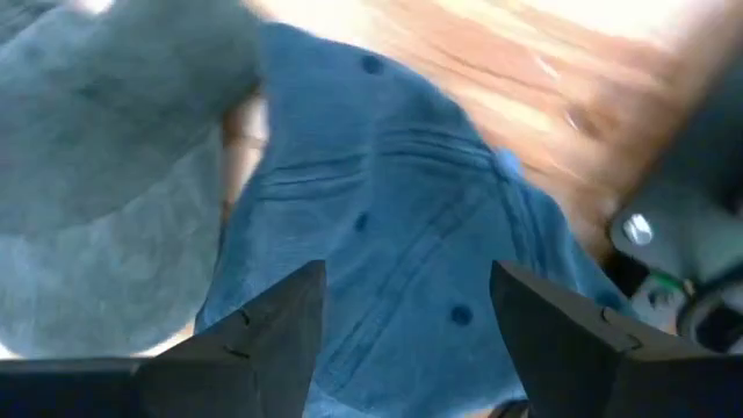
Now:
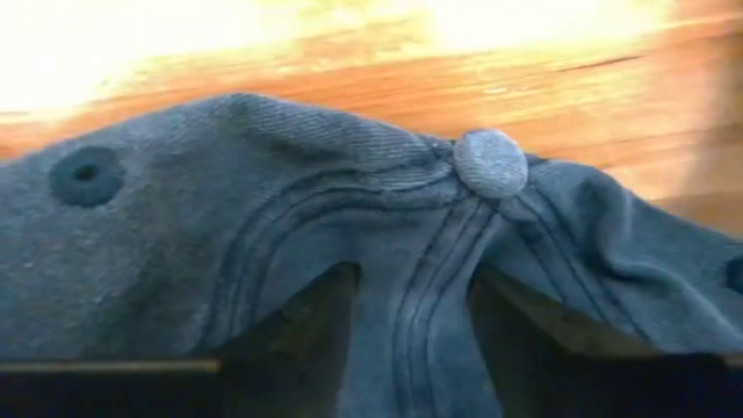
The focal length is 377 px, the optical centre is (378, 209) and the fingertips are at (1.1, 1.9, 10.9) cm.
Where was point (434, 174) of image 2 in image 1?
[481, 151]
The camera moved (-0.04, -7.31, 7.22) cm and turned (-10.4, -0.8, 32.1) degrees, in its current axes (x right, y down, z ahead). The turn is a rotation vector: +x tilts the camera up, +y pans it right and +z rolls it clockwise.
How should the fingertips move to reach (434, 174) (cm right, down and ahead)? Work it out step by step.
Match in image 1: (481, 151)
Lens distortion: small
Without the rotation = (481, 151) rotated by (10.4, 0.8, -32.1) degrees = (424, 30)
Parallax in y = 30 − 174 = -144 px
Pixels from centre = 30 − 209 = -179 px
Depth = (focal length × move down − pixels from centre × move ahead) ÷ parallax = (377 × (-7.31) − (-179) × 7.22) ÷ (-144) = (-2755.87 − (-1292.38)) ÷ (-144) = -1463.49 ÷ (-144) = 10.2 cm
Right of the camera = (x − centre x) × depth ÷ focal length = (434 − 378) × 10.2 ÷ 377 = 1.5 cm
Down from the camera = (y − centre y) × depth ÷ focal length = (174 − 209) × 10.2 ÷ 377 = -0.9 cm
Offset = (right, down, depth) − fingertips = (1.5, -0.9, 10.2) − (1.1, 1.9, 10.9) = (0.4, -2.8, -0.7) cm
Between the fingers? no
